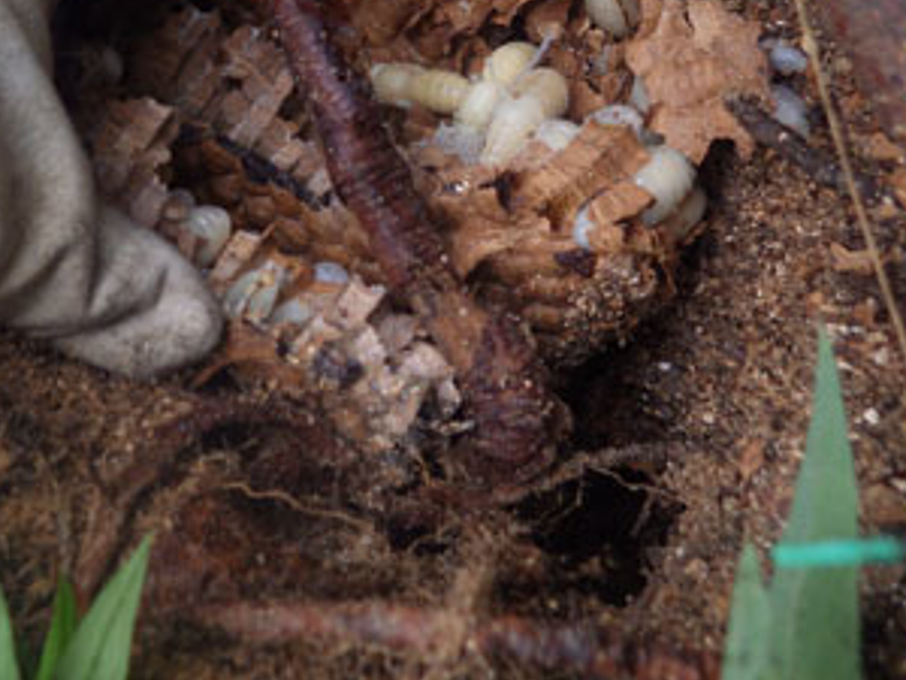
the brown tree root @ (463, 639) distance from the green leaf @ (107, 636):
59 millimeters
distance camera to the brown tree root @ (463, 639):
242 millimeters
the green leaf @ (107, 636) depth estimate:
229 millimeters
